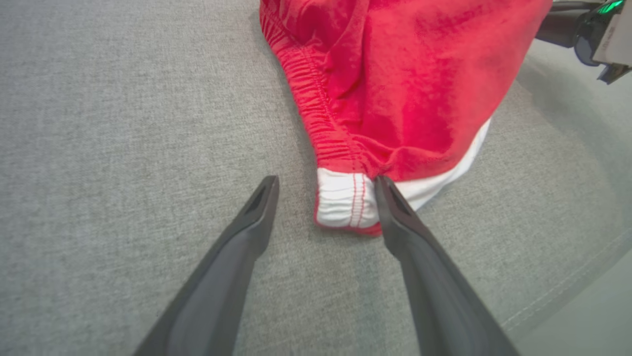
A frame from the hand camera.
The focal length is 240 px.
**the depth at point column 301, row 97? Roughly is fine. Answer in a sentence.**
It's 13 cm away.

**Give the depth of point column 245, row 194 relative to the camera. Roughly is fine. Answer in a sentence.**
Point column 245, row 194 sits about 11 cm away.

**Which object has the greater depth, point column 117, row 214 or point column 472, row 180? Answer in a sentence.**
That's point column 472, row 180.

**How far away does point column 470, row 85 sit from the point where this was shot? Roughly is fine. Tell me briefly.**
11 cm.

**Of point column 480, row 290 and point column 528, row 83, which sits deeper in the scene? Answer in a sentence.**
Point column 528, row 83, it's more distant.

